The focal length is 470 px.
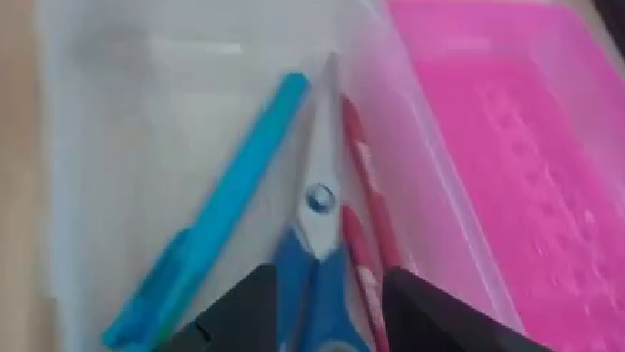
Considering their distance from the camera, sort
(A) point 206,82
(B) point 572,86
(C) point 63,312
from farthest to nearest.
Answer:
1. (B) point 572,86
2. (A) point 206,82
3. (C) point 63,312

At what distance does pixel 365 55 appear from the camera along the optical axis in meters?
0.21

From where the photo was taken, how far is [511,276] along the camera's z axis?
0.667 feet

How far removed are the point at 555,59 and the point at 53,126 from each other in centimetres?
26.0

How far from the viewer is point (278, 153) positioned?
186mm

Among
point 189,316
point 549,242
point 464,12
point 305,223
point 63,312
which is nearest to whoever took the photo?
point 63,312

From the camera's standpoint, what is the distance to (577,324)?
20.4 cm

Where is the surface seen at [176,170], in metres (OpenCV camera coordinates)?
(-0.051, -0.002, 0.173)

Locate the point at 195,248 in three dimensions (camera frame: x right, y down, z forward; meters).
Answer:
(-0.038, 0.023, 0.147)

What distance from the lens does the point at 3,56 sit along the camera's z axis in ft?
0.57

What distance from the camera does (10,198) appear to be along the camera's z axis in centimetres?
14.9

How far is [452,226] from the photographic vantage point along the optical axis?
17.1cm

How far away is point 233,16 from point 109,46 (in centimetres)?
5.2

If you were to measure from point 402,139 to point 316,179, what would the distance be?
0.130 feet

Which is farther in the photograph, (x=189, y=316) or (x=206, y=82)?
(x=206, y=82)

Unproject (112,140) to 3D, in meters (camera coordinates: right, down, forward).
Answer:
(-0.075, -0.013, 0.169)

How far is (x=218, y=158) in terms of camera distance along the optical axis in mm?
181

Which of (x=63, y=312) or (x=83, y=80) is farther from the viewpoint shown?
(x=83, y=80)

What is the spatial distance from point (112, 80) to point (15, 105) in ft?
0.12

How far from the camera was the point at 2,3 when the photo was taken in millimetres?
183

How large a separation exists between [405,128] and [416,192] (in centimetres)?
2.6

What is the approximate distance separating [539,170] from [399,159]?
94mm

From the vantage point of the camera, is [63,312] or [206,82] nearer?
[63,312]
